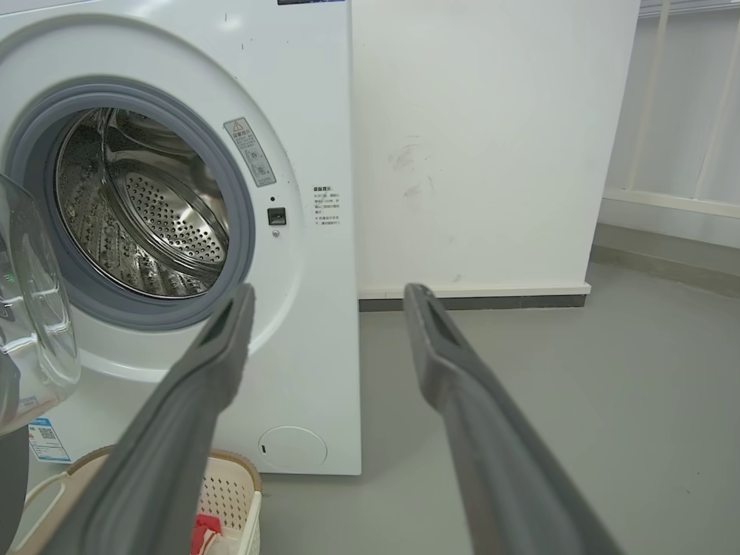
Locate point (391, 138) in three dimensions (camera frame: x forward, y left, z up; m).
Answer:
(0.980, -0.050, 0.354)

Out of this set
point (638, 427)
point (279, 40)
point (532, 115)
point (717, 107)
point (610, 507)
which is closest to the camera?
point (279, 40)

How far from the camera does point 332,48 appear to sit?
0.377 meters

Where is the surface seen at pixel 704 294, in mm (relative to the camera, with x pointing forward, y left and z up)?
(1275, -1032, -54)

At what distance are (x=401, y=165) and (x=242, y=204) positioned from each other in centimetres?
63.3

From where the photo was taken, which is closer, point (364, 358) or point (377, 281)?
point (364, 358)

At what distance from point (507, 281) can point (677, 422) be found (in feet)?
1.634

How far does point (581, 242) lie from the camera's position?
1.128 m

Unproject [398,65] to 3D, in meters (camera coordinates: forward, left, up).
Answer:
(0.911, -0.064, 0.503)

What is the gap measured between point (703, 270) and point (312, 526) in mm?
1447

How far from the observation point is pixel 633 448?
2.456ft

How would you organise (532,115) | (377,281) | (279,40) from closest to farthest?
(279,40), (532,115), (377,281)

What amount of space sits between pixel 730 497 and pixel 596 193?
0.711 meters

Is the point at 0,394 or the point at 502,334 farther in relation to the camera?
the point at 502,334

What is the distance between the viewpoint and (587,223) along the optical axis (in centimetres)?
110.3

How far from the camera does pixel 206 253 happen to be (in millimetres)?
863

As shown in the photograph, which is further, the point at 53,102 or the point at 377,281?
the point at 377,281

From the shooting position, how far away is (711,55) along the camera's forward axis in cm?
134.2

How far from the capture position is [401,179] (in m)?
1.025

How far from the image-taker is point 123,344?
538 mm

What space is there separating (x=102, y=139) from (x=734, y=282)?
1.813 metres

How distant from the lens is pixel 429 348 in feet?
0.296

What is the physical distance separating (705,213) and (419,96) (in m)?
1.259
